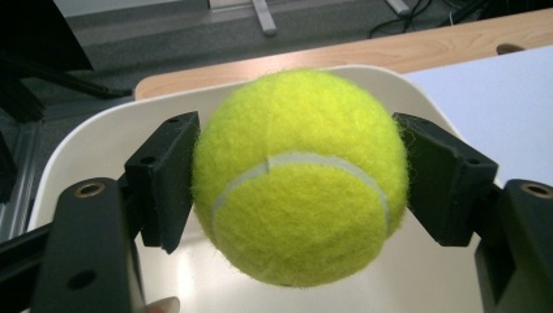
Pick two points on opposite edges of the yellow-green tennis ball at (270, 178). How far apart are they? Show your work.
Actual size: about 6.7 cm
Endpoints: (193, 178), (407, 178)
Apparent size = 407 - 193 = 214 px
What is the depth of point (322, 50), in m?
0.420
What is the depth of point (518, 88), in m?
0.356
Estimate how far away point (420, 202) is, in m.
0.094
